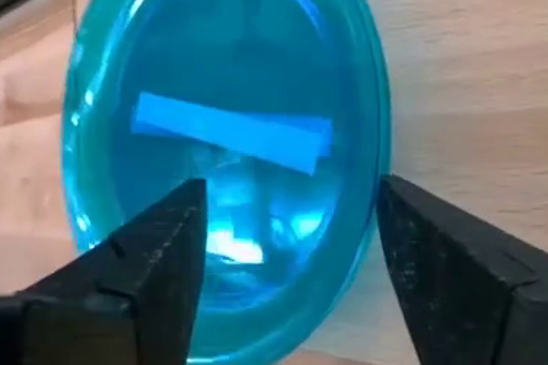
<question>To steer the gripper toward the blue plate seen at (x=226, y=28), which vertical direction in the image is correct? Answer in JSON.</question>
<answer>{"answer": "up"}</answer>
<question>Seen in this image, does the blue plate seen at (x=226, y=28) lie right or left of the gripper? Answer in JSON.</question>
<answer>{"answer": "left"}</answer>
